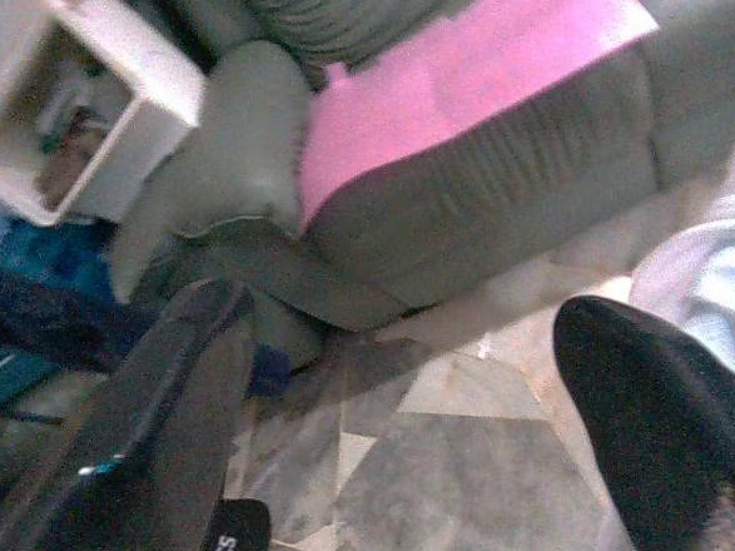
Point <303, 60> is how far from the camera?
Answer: 110.4 cm.
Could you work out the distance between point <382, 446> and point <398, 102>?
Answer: 63.2 cm.
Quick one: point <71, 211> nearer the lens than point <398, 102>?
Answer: Nope.
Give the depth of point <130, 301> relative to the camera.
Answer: 91.3 cm.
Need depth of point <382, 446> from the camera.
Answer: 98.5 cm.
